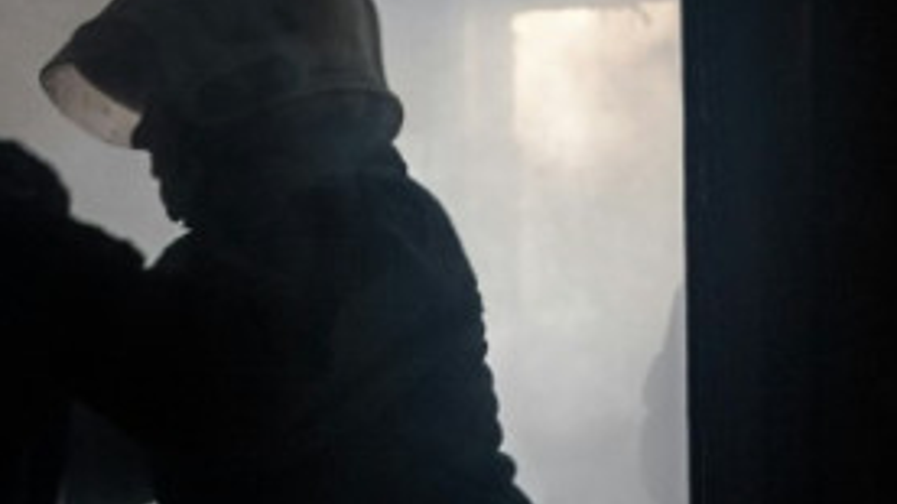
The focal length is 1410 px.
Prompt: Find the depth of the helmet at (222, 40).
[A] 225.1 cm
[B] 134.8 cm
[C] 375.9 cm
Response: B

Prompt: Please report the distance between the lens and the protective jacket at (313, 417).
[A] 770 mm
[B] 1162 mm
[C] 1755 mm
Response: B

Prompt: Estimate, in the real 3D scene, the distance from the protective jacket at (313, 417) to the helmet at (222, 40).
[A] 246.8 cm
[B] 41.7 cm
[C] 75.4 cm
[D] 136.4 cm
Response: B

